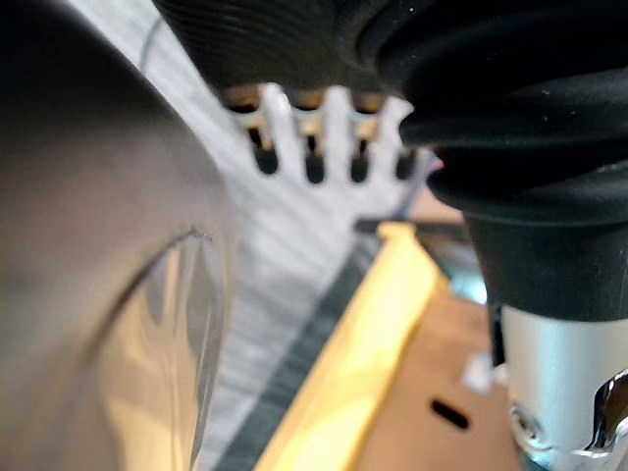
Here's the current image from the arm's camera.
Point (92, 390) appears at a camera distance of 0.09 m.
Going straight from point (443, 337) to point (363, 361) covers 0.17 m.
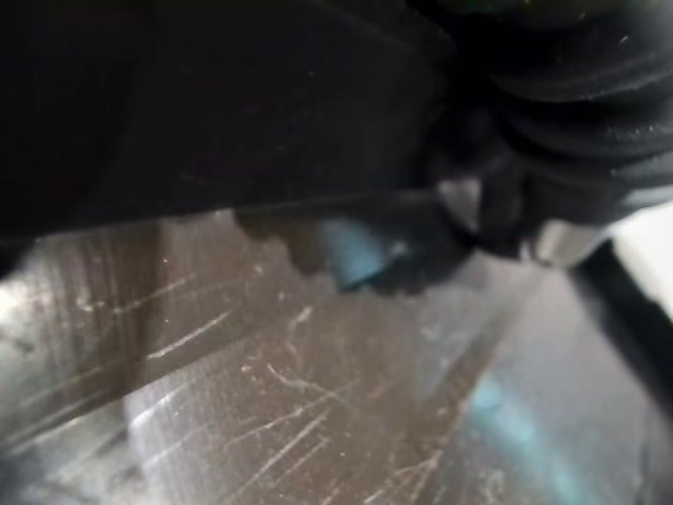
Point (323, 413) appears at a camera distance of 0.07 m.
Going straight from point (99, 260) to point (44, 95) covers 0.02 m.
